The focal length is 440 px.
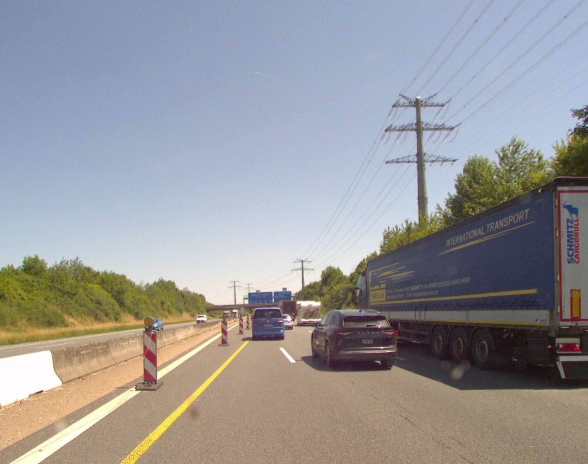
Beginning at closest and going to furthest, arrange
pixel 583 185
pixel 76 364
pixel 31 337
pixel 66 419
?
1. pixel 66 419
2. pixel 583 185
3. pixel 76 364
4. pixel 31 337

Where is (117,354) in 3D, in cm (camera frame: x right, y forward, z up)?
(-587, 1387, -398)

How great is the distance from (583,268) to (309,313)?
138 feet

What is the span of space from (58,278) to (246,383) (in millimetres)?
68406

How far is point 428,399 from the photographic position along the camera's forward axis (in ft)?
24.1

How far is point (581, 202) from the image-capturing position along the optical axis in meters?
8.50

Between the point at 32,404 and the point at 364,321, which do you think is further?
the point at 364,321

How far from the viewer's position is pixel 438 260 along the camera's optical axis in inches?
564

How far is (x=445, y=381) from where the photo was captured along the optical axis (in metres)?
9.47

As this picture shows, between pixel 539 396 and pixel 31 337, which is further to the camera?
pixel 31 337

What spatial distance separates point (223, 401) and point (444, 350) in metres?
8.63

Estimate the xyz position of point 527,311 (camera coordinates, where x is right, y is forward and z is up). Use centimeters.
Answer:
(492, 965, -172)

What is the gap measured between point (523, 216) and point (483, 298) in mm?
2369

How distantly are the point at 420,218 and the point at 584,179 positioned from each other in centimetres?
5813

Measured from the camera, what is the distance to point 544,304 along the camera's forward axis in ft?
30.0

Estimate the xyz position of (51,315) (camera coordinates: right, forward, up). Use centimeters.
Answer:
(-3014, 5214, -1008)

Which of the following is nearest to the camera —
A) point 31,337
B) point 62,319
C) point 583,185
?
point 583,185

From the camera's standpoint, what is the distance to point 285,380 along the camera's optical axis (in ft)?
31.6

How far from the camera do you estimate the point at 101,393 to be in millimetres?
8155

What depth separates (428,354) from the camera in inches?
601

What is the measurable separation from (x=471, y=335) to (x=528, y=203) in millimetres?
3864

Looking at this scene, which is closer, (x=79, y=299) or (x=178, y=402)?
(x=178, y=402)

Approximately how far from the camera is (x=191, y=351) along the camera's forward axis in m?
18.0
